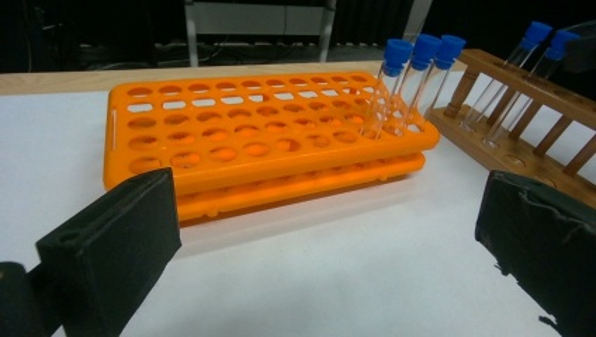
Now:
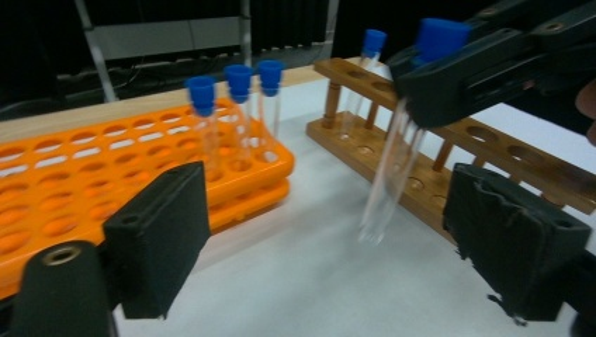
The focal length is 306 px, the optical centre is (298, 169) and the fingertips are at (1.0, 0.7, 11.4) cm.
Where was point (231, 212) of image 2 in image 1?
[374, 172]
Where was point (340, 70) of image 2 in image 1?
[487, 60]
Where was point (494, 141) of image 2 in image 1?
out of view
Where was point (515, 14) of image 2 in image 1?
out of view
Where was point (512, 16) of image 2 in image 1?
out of view
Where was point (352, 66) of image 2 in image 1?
[494, 58]
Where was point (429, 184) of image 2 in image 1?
[562, 186]
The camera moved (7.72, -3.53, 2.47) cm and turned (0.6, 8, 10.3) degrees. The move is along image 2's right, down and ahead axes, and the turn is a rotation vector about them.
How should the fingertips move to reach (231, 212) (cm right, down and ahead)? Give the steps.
Same point in image 1: (374, 172)
Lens distortion: small
Without the rotation = (374, 172) rotated by (-0.6, -8, -10.3) degrees = (330, 166)
Disparity in x = 330 - 231 = 99 px
Pixels from centre = 330 - 298 = 32 px
Depth = (focal length · move right - pixels from centre · move ahead) / disparity = (306 · 7.72 - 32 · 2.47) / 99 = (2362.32 - 79.04) / 99 = 2283.28 / 99 = 23.1 cm
Right of the camera = (x - centre x) · depth / focal length = (231 - 298) · 23.1 / 306 = -5.1 cm
Down from the camera = (y - centre y) · depth / focal length = (212 - 169) · 23.1 / 306 = 3.2 cm
Offset = (right, down, depth) - fingertips = (-5.1, 3.2, 23.1) - (1.0, 0.7, 11.4) = (-6.1, 2.5, 11.7) cm
Is that point where the fingertips would close? no
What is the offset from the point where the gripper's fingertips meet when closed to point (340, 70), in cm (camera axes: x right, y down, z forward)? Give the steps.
Same point in image 1: (487, 60)
Lens distortion: small
Without the rotation = (487, 60) rotated by (-0.6, -8, -10.3) degrees = (412, 45)
Disparity in x = 412 - 340 = 72 px
Pixels from centre = 412 - 298 = 114 px
Depth = (focal length · move right - pixels from centre · move ahead) / disparity = (306 · 7.72 - 114 · 2.47) / 72 = (2362.32 - 281.58) / 72 = 2080.74 / 72 = 28.9 cm
Right of the camera = (x - centre x) · depth / focal length = (340 - 298) · 28.9 / 306 = 4.0 cm
Down from the camera = (y - centre y) · depth / focal length = (70 - 169) · 28.9 / 306 = -9.3 cm
Offset = (right, down, depth) - fingertips = (4.0, -9.3, 28.9) - (1.0, 0.7, 11.4) = (3.0, -10.0, 17.5) cm
Is that point where the fingertips would close? no
